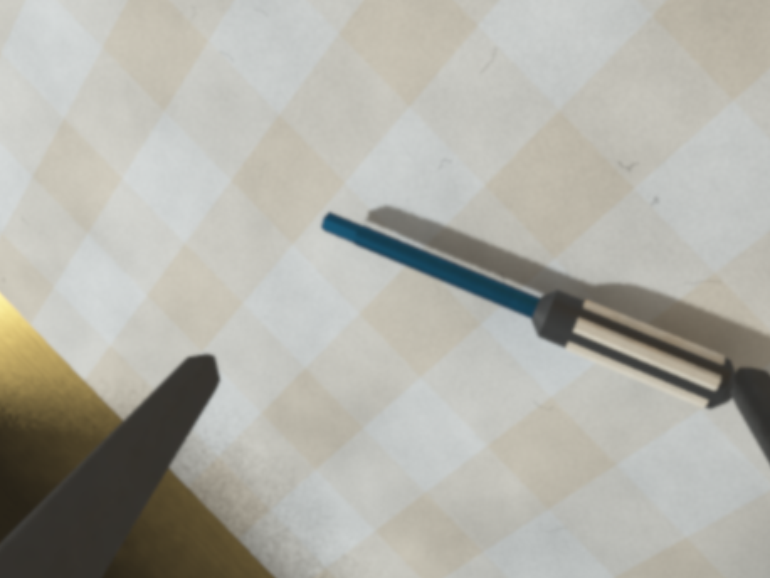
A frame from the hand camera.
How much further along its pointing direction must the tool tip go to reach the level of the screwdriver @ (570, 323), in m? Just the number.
0.039
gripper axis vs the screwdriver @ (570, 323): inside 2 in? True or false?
true
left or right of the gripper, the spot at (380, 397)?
left
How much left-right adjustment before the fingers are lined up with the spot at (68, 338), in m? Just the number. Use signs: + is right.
-0.140
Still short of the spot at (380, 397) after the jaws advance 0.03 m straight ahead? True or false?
true
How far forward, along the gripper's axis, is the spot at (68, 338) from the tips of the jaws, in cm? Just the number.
8.7
